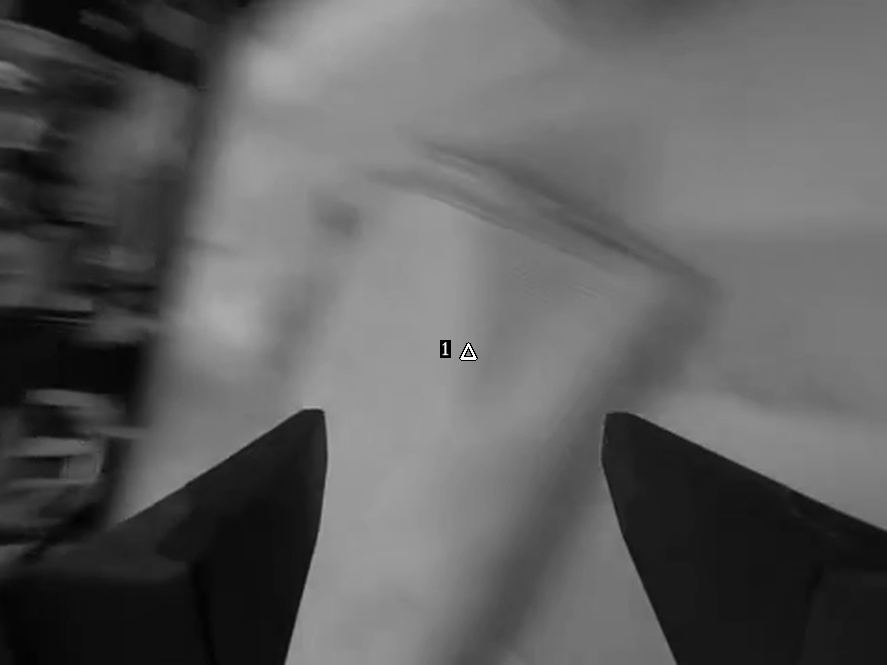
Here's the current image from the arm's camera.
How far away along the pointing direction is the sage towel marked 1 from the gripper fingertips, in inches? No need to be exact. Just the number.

5

